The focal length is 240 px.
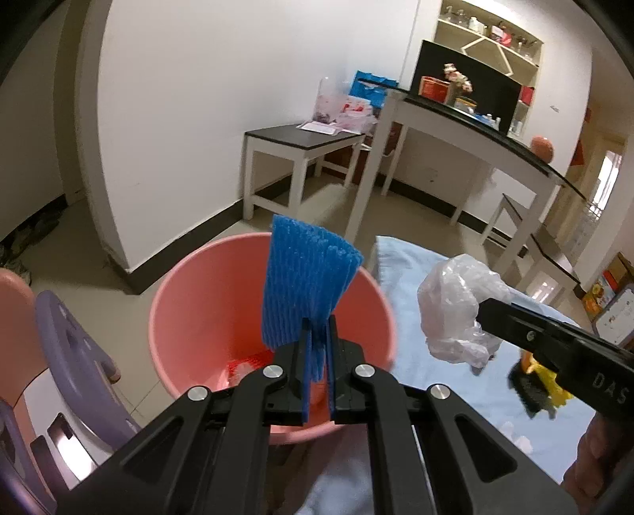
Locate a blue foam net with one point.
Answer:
[307,285]

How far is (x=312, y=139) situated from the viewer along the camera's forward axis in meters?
0.992

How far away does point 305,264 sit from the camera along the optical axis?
0.113m

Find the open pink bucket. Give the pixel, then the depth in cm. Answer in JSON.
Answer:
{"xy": [190, 317], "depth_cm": 23.9}

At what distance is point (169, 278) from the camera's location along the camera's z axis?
200 millimetres

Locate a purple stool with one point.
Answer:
(75, 356)

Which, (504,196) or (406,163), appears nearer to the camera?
(504,196)

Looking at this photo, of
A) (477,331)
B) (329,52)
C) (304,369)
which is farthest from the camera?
(329,52)

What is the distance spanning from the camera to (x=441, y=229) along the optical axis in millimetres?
1572

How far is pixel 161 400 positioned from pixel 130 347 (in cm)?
21.2

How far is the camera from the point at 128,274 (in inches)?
25.76

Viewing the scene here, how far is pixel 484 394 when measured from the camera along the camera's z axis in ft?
0.654

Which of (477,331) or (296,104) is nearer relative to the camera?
(477,331)

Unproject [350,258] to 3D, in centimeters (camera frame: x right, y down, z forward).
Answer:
(1.3, -0.1, 9.9)

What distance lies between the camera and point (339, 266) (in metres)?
0.100

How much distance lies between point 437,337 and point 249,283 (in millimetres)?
238

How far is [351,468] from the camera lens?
136mm

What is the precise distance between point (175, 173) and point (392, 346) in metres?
0.825

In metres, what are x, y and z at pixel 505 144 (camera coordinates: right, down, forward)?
(0.562, -0.351, 0.506)

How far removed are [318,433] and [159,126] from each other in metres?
0.806
